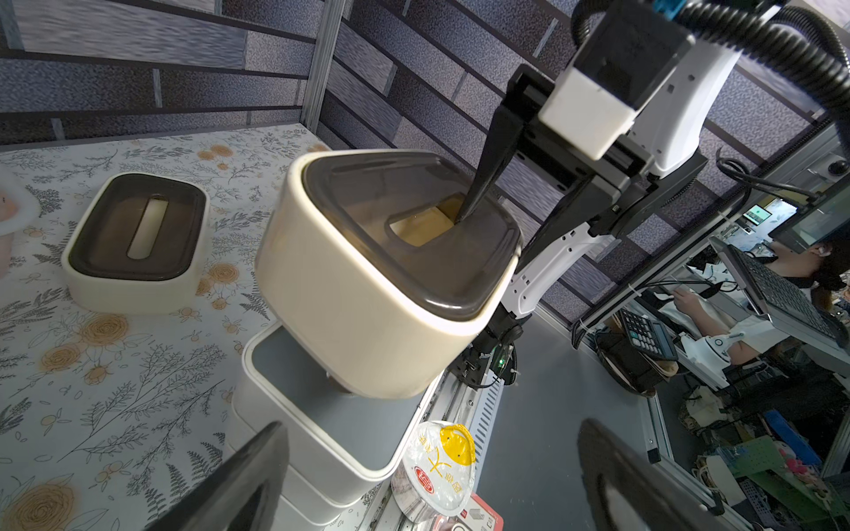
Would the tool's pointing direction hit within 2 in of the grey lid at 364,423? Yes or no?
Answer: No.
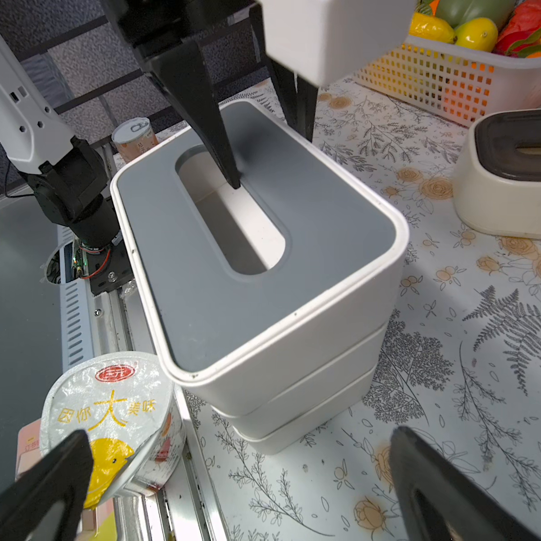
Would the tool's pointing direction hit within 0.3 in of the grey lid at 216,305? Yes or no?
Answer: No.
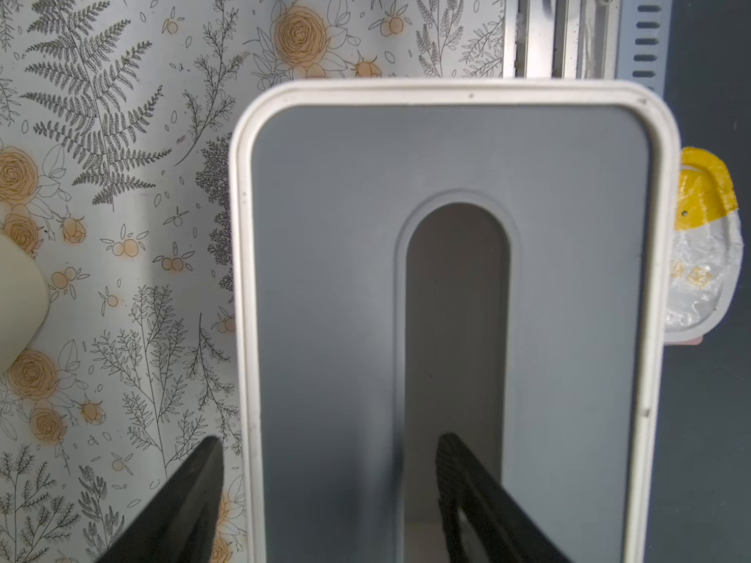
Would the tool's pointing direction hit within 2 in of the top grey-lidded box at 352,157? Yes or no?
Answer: No.
